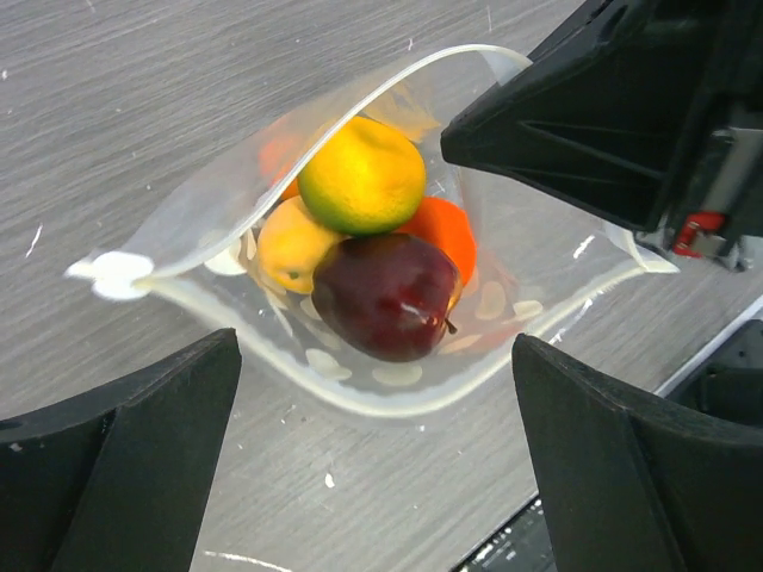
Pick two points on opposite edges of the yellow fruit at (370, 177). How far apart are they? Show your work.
True span ≈ 6.8 cm
Edges: (324, 224), (408, 140)
Apparent span = √((408 − 324)² + (224 − 140)²) = 119 px
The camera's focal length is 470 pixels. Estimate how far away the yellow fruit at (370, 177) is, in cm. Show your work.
Depth = focal length × true span / apparent span = 470 × 6.8 / 119 = 26.9 cm
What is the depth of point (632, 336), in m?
0.445
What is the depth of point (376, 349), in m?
0.257
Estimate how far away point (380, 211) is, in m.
0.261
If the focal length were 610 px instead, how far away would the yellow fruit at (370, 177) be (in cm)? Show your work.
Depth = focal length × true span / apparent span = 610 × 6.8 / 119 = 34.9 cm
